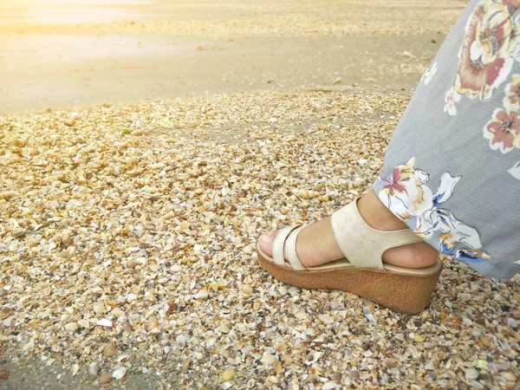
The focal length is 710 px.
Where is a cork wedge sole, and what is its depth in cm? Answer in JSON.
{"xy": [364, 283], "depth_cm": 95.0}
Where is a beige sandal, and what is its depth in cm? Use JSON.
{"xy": [357, 264], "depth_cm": 93.5}
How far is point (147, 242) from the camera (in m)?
1.09
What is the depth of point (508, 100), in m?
0.74
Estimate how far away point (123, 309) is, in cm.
96.1
